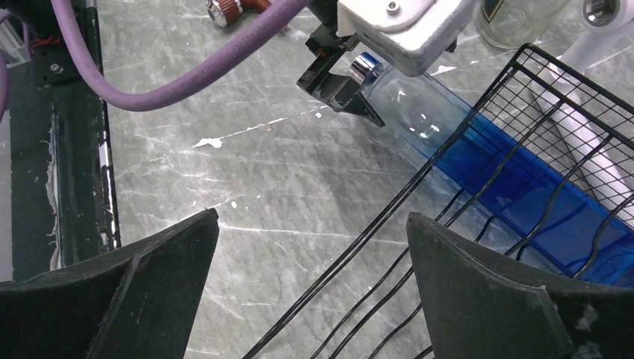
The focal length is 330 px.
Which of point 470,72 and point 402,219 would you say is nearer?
point 402,219

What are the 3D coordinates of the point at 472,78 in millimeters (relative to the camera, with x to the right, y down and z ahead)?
(180, -119, 387)

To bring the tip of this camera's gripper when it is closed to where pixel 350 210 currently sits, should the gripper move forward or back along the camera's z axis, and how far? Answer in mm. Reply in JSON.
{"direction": "forward", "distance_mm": 203}

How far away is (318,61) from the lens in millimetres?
250

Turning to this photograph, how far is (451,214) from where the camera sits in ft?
1.12

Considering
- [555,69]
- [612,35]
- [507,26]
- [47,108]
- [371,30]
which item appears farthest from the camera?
[47,108]

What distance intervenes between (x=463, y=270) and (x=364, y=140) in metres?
0.29

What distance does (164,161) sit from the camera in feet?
1.26

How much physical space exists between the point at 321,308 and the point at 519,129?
0.970ft

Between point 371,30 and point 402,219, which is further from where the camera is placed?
point 402,219

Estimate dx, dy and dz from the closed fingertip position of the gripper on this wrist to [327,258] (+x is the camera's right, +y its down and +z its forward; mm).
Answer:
(10, 65, 190)

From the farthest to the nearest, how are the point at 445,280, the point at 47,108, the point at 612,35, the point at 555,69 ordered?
the point at 47,108, the point at 555,69, the point at 612,35, the point at 445,280

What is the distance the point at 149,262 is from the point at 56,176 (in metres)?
0.40

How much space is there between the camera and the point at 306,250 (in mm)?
344

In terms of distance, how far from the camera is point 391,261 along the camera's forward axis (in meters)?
0.33

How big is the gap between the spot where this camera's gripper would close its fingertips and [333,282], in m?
0.20

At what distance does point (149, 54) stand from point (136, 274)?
0.43 metres

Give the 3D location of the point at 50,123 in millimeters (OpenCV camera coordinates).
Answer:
(-345, -69, 406)

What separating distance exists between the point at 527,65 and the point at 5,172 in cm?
64.5

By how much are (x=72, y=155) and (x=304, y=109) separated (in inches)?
11.40

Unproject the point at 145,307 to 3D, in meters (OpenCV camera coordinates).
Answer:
(-0.050, 0.036, 0.090)

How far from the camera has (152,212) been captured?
368 mm

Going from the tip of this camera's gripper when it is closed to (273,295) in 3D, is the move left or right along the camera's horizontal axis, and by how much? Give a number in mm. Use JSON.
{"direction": "left", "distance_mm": 45}

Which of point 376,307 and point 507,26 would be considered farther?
point 507,26

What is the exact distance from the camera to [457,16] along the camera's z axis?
0.13 metres

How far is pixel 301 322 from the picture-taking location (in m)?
0.32

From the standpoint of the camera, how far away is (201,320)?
33.1 cm
